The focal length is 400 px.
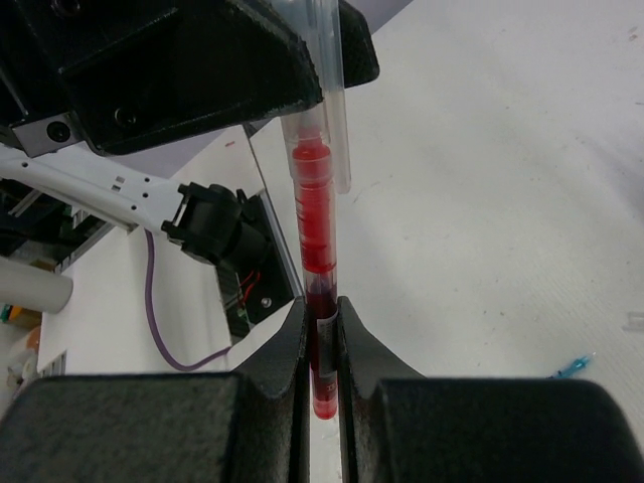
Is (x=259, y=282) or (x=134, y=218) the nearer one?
(x=134, y=218)

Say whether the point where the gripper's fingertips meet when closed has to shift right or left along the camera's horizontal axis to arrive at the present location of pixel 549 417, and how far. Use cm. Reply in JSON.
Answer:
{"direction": "right", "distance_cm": 1.9}

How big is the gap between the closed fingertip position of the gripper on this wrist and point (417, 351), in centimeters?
28.1

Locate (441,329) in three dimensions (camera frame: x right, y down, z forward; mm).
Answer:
(112, 82, 397)

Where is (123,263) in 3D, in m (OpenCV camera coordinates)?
(-0.401, 0.030, 0.762)

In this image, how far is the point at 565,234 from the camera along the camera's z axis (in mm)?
369

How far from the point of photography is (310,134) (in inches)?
3.26

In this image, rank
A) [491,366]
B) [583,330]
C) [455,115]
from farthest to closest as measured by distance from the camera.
[455,115] → [491,366] → [583,330]

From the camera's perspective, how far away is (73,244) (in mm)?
1839

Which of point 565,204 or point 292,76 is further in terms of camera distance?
point 565,204

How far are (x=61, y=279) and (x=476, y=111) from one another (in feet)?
2.81

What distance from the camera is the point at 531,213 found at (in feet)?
1.29

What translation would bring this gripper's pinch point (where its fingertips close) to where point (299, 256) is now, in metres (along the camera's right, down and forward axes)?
(-0.040, -0.007, 0.388)

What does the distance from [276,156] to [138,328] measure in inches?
14.46

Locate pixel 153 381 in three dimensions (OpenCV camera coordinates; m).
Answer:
(-0.015, 0.011, 0.034)

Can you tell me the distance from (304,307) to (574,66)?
0.46 metres

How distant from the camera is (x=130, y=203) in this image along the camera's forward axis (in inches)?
16.63

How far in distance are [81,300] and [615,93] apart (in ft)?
3.05

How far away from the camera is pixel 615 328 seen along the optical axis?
322mm

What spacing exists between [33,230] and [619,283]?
198.3 centimetres

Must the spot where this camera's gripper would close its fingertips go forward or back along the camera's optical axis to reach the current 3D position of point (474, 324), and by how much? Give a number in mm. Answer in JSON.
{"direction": "forward", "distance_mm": 233}

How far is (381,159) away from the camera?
0.52 meters

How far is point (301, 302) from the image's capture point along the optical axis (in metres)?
0.13

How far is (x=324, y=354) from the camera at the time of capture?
4.92 inches

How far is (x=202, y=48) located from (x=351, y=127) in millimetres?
521

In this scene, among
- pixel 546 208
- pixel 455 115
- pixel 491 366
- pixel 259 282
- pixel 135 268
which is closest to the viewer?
pixel 491 366

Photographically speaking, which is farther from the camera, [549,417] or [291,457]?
[291,457]
